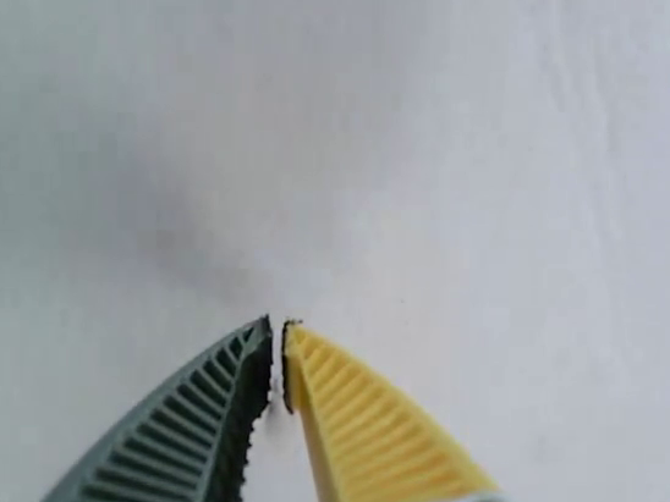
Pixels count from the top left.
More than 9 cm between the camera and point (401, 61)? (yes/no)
Yes.
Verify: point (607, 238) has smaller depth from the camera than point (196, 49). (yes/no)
No.
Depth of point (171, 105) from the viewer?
Approximately 13.5 cm.
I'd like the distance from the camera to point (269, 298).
Approximately 14.7 cm.
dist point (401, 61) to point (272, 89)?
Approximately 3.4 cm.
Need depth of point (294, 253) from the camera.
Approximately 14.4 cm.
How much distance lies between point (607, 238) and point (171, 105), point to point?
Approximately 12.1 cm.
